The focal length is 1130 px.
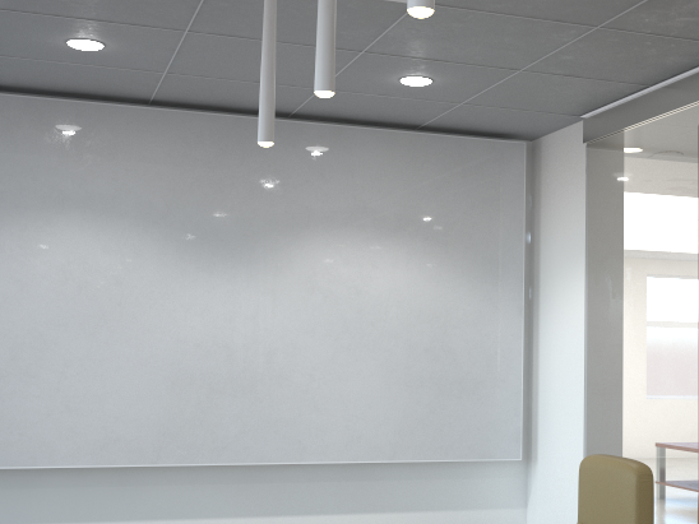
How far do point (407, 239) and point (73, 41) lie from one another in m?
2.94

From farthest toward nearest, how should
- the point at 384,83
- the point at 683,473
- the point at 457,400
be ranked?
the point at 457,400 → the point at 384,83 → the point at 683,473

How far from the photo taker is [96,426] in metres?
7.78

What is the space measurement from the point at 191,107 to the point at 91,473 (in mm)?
2651

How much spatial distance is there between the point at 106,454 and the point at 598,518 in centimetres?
458

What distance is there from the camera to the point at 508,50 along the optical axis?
6.40 metres

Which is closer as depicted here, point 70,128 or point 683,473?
point 683,473

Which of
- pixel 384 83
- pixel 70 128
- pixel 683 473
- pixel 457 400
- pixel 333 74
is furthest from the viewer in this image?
pixel 457 400

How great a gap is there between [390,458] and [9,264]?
296cm

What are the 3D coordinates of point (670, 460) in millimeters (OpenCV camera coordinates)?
(1952, 1214, 6748)

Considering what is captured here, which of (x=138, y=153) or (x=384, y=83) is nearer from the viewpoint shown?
(x=384, y=83)

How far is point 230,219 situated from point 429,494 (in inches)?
101

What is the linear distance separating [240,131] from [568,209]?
97.0 inches

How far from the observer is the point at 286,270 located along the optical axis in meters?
8.19

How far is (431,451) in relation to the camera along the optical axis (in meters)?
8.38

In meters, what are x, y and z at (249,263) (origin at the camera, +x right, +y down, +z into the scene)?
(-0.70, 0.01, 8.13)

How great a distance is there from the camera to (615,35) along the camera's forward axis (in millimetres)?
6003

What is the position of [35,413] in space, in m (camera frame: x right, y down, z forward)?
(-2.05, 1.00, 7.68)

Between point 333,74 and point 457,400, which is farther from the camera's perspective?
point 457,400

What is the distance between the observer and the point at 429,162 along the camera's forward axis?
8.55 m

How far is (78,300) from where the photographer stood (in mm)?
7798

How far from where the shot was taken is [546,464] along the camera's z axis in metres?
8.48

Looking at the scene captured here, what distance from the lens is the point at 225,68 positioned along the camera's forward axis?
7086 millimetres
